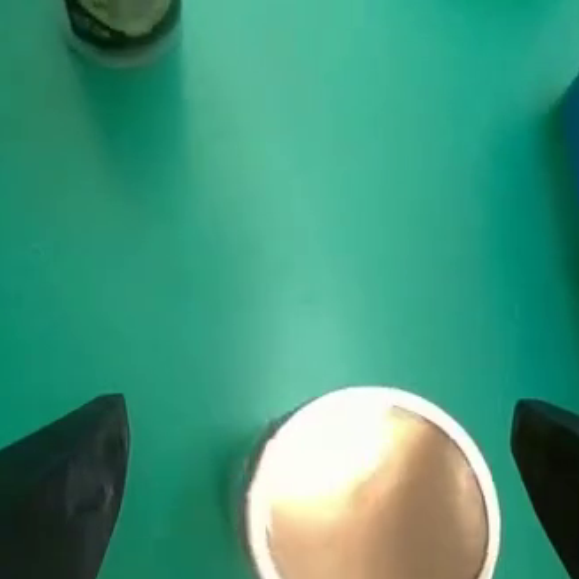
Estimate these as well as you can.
The tan-topped jar relative to the end effector axis, up/down, as seen from the wrist camera?
[A] 3.0 cm up
[B] 3.0 cm down
B
distance left right from fingers to the tan-topped jar?
1.1 cm right.
how far is the tan-topped jar in front of gripper along the direction its pointing
1.2 cm.
